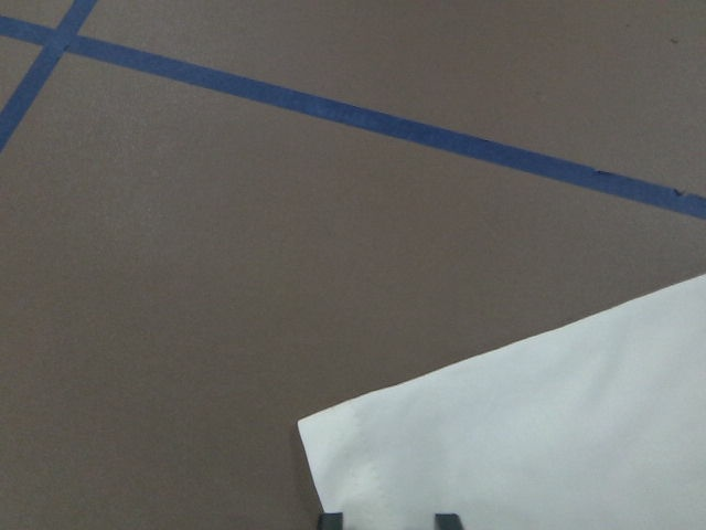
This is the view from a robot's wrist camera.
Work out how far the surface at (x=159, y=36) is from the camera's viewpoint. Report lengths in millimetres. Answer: 224 millimetres
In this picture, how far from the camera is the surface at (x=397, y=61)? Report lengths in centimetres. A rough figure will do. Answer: 22 centimetres
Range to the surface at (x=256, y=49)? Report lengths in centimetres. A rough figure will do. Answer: 22 centimetres
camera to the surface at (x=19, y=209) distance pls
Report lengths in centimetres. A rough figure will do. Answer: 19 centimetres
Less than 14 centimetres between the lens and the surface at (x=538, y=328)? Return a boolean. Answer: false
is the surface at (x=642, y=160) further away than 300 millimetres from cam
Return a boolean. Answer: false
